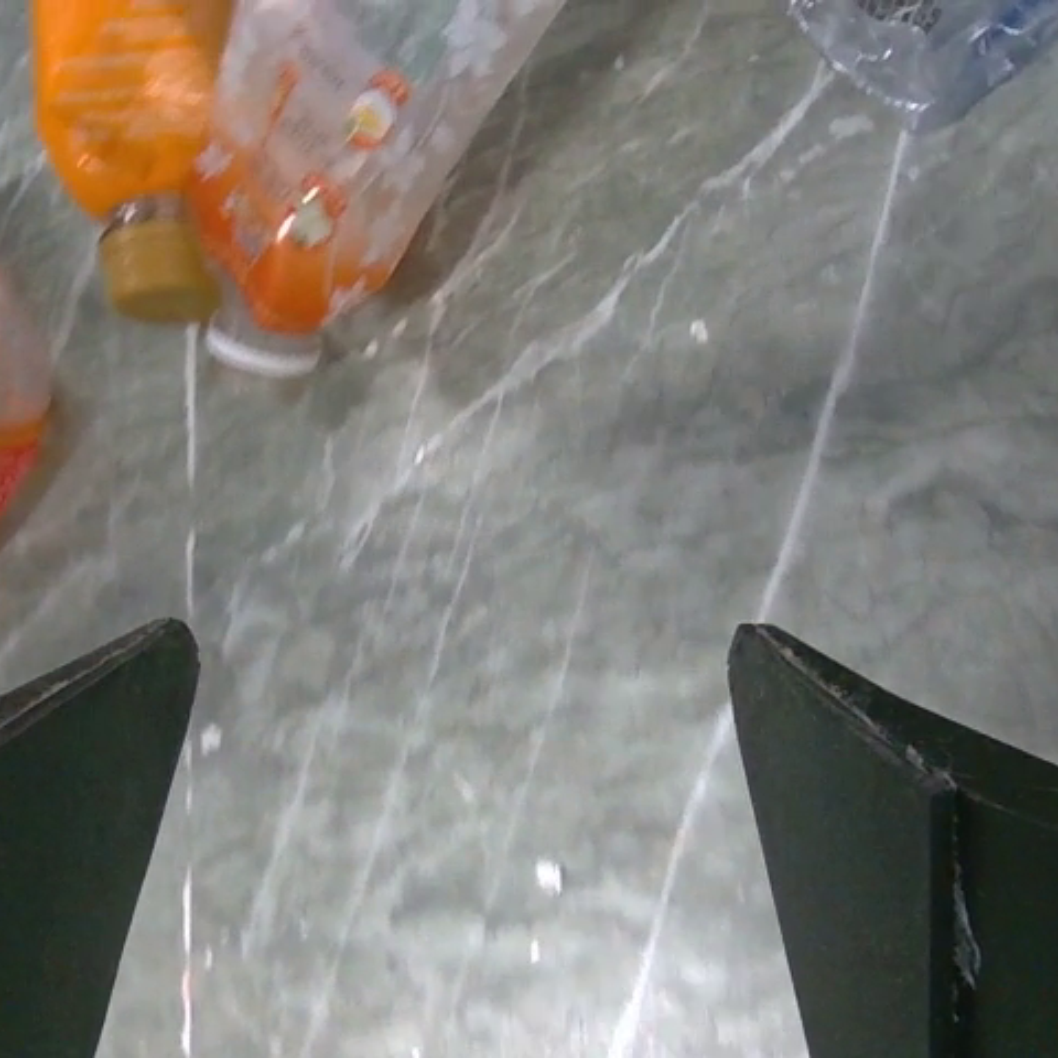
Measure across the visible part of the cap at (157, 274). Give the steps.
True size: about 2.9 cm
Edges: (143, 220), (169, 320)
Size in the image = sqrt((169 - 143)^2 + (320 - 220)^2) = 103 px
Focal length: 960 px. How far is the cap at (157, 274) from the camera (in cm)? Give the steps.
Distance from the camera = focal length * true size / size in the image = 960 * 2.9 / 103 = 27.0 cm
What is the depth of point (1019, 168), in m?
0.192
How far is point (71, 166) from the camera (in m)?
0.263
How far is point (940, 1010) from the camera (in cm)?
8.0
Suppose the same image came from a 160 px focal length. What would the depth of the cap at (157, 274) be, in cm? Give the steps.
Distance from the camera = focal length * true size / size in the image = 160 * 2.9 / 103 = 4.5 cm
